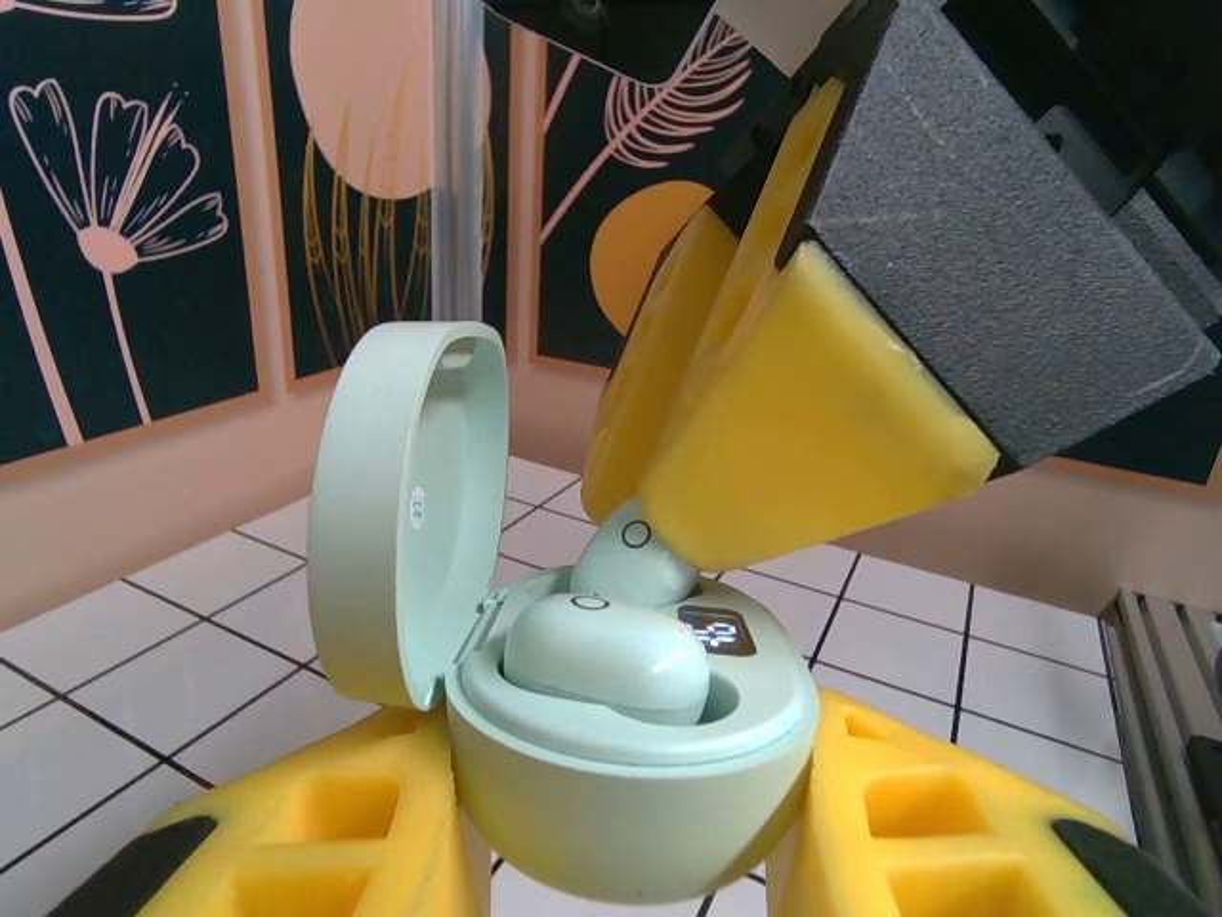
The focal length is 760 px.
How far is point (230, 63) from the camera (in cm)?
58.8
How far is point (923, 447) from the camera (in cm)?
8.3
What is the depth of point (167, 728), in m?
0.447
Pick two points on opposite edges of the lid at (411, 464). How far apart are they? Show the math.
Actual span ≈ 3.6 cm
Endpoints: (382, 702), (429, 323)
Span in pixels = √((429 - 382)² + (702 - 323)²) = 382 px
